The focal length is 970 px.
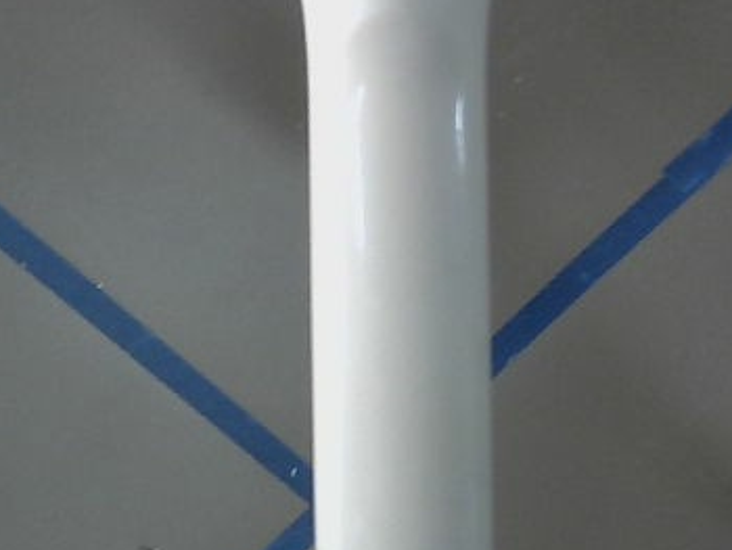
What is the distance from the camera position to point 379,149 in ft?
0.420

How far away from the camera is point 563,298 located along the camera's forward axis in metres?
0.280

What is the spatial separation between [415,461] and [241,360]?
0.156 meters

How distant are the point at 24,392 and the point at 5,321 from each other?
0.073 ft

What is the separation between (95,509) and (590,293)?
0.160 metres

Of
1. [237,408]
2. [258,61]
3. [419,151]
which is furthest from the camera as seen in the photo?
[237,408]

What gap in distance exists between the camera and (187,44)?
24.8cm

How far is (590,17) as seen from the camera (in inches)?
10.05

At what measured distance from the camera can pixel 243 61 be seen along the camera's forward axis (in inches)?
9.88

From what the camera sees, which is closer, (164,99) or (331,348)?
(331,348)

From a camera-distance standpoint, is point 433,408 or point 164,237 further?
point 164,237

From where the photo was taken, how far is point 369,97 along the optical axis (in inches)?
5.05

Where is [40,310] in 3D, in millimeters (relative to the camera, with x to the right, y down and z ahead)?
(-91, 10, 267)

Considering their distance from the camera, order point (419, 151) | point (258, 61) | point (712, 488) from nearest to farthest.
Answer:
point (419, 151) → point (258, 61) → point (712, 488)

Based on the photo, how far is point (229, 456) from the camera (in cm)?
28.8

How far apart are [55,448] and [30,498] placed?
0.019 meters

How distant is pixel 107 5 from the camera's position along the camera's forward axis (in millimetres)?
243

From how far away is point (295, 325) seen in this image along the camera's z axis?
276 mm

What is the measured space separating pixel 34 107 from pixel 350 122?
0.148 meters

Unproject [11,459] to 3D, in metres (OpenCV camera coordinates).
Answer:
(-0.105, 0.054, 0.282)

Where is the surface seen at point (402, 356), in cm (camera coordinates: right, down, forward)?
(0.5, 1.1, 12.8)

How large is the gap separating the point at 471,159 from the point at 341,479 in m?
0.047
